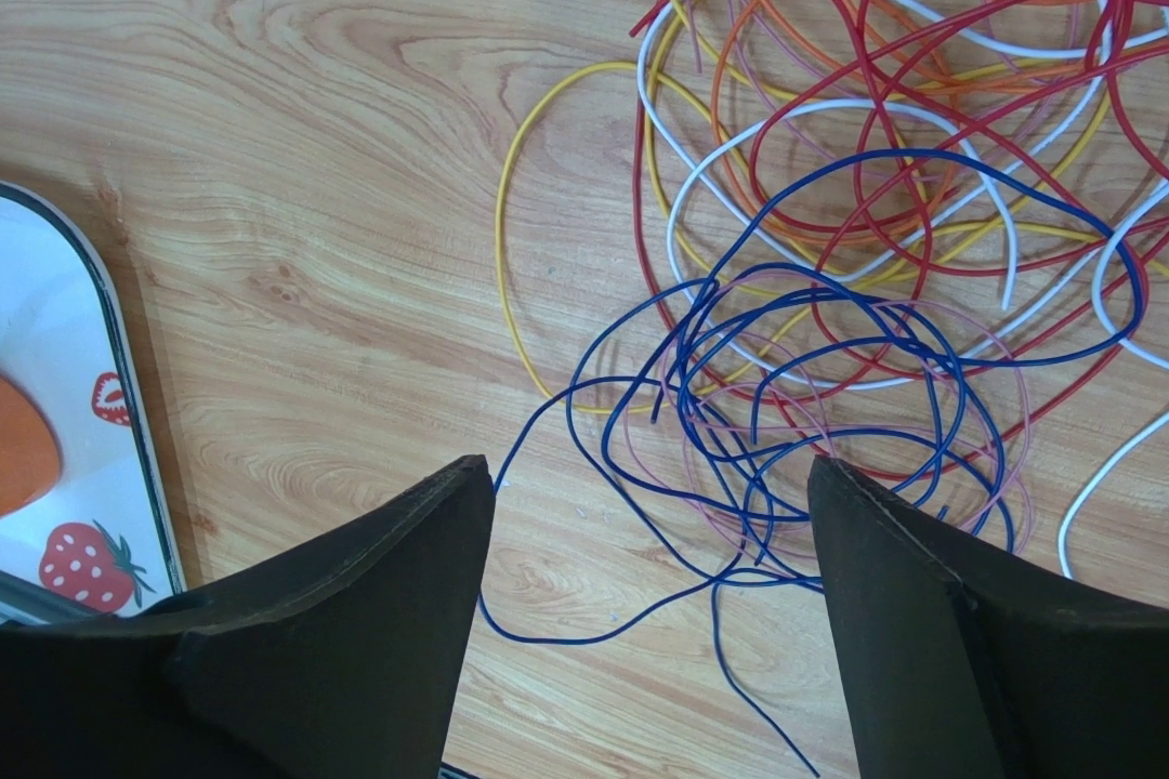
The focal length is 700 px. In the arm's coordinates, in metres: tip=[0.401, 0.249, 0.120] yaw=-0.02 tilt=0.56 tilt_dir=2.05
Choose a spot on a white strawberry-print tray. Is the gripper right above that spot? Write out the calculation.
White strawberry-print tray: pixel (84, 542)
Where the gripper would land: (719, 357)
Error right in the image ≈ -0.393 m
Error up in the image ≈ -0.169 m
Image right, in the arm's axes = (cos(yaw), sin(yaw)) = (cos(-0.02), sin(-0.02)) = (1.000, -0.020)
Image up, in the arm's axes = (-sin(yaw), cos(yaw)) = (0.020, 1.000)
Move = error right × image right + error up × image up = -0.393 × (1.000, -0.020) + (-0.169) × (0.020, 1.000) = (-0.396, -0.161) m
New position = tip + move = (0.401, 0.249) + (-0.396, -0.161) = (0.005, 0.088) m
Length of the move = √((-0.396)² + (-0.161)²) = 0.427 m
Lined up (within 0.02 m)? 0.427 ≥ 0.02, so no
